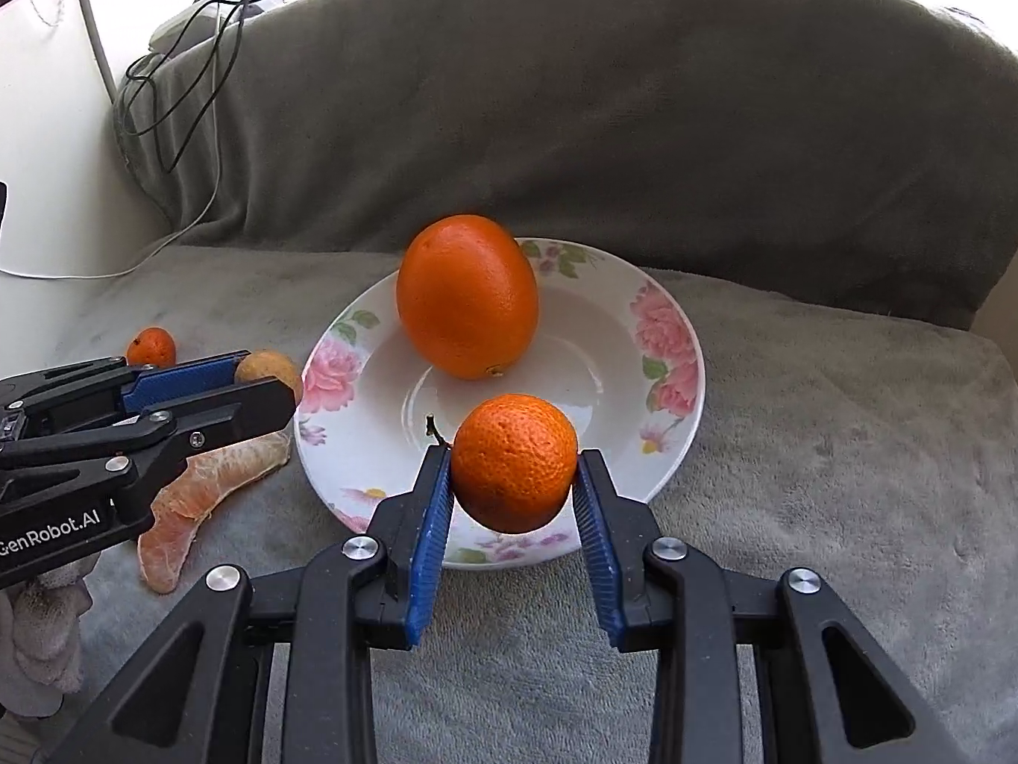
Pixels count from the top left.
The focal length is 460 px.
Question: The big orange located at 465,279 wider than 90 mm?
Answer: no

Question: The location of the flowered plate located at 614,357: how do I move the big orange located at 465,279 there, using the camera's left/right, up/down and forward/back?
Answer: right: 67 mm, down: 33 mm and forward: 22 mm

